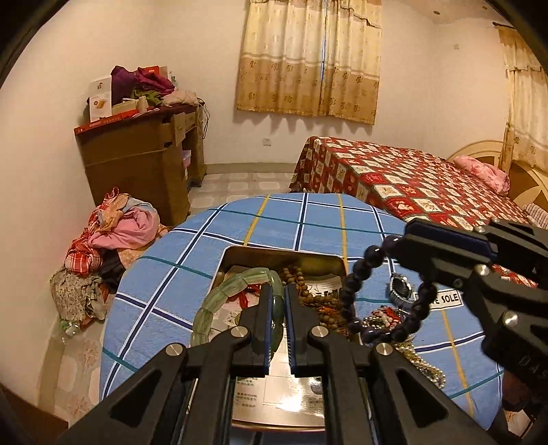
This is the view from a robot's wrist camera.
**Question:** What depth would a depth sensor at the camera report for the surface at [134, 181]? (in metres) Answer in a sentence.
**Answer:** The surface at [134, 181] appears at a camera distance of 0.940 metres.

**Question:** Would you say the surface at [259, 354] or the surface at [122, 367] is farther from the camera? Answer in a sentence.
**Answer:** From the camera's viewpoint, the farther of the surface at [259, 354] and the surface at [122, 367] is the surface at [122, 367].

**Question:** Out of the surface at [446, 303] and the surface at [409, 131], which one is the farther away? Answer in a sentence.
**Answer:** Between the surface at [446, 303] and the surface at [409, 131], the one lying at greater depth is the surface at [409, 131].

